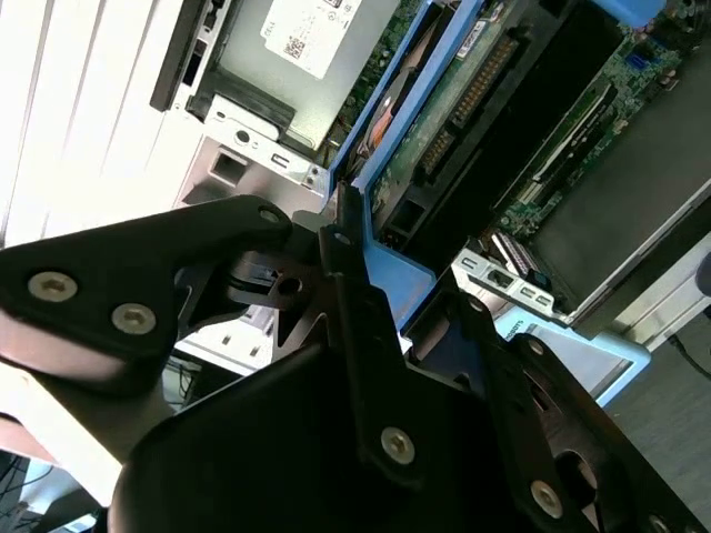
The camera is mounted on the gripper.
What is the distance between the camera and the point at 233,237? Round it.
About 10 centimetres.
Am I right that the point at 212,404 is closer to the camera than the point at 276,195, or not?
Yes.
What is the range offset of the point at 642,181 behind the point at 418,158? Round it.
About 22 centimetres.
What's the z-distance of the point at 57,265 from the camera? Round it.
About 7 centimetres.
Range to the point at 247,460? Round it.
About 6 centimetres.
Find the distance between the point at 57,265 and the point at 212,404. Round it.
About 3 centimetres.
